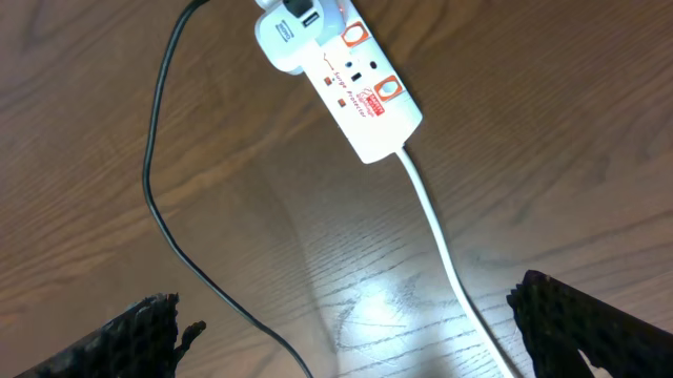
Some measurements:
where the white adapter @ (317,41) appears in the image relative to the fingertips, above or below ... above
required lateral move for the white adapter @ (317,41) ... left
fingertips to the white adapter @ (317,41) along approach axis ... 21.5 cm
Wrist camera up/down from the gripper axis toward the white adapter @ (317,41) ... up
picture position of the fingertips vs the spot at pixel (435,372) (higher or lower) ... higher
